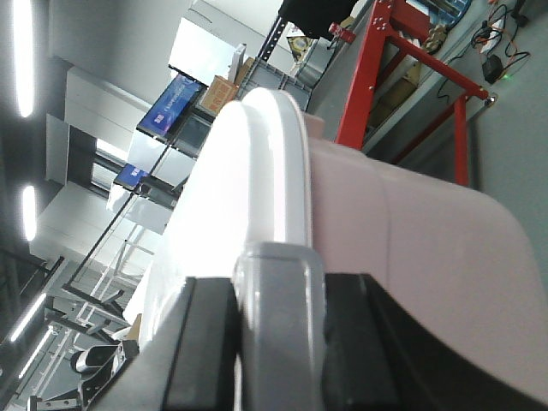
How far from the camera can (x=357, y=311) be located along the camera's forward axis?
0.09 metres

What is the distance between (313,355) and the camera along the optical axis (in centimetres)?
9.0

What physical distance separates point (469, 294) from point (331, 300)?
0.430 feet

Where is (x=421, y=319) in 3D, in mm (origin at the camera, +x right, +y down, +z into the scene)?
(62, 54, 180)

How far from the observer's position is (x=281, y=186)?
0.495ft

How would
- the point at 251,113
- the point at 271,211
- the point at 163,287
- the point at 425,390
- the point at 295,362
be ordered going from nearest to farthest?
the point at 425,390 < the point at 295,362 < the point at 271,211 < the point at 251,113 < the point at 163,287

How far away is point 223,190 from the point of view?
0.20 meters

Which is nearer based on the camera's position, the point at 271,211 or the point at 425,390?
the point at 425,390

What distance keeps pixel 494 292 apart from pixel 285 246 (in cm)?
14.2

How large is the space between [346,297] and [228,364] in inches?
1.18

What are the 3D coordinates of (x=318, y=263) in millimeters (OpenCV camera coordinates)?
(11, 18, 108)

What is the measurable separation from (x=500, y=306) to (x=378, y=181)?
85mm

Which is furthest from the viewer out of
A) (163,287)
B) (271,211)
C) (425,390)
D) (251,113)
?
(163,287)

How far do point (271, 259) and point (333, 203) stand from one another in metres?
0.06

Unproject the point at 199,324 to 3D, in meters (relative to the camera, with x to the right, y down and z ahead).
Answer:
(-0.016, 0.028, 0.090)

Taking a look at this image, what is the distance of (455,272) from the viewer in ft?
0.65

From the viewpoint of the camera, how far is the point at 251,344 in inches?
3.63

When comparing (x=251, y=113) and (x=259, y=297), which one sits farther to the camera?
(x=251, y=113)

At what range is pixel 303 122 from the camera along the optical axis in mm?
186

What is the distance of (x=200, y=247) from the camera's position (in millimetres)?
226

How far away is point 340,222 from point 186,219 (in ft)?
0.49

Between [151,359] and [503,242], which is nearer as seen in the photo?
[151,359]

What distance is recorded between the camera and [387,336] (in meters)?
0.08
